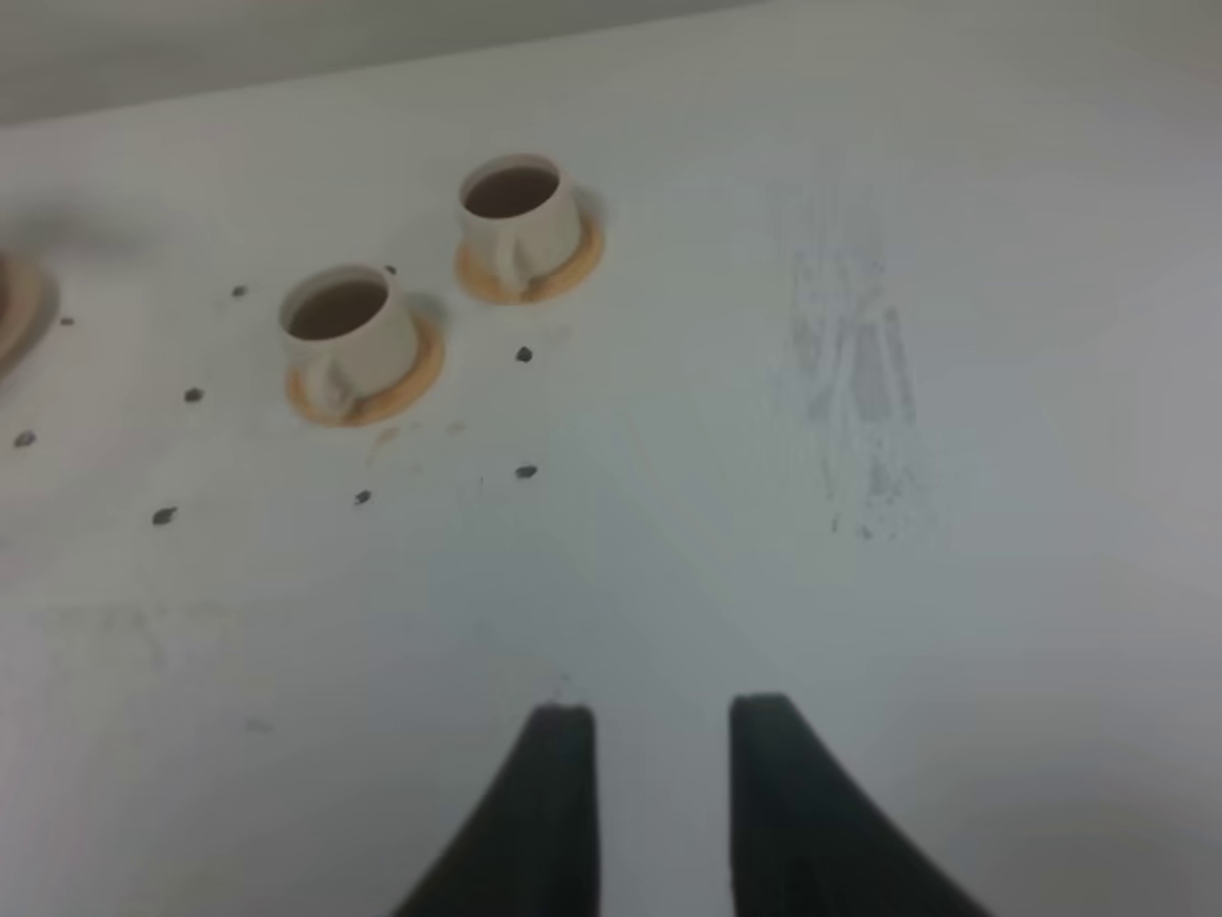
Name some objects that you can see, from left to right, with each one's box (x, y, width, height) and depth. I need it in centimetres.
- white cup: [279, 266, 139, 152]; 49.4 cm
- round wooden coaster: [286, 313, 159, 115]; 53.8 cm
- round wooden coaster: [454, 214, 151, 90]; 56.7 cm
- white cup: [460, 155, 122, 139]; 52.2 cm

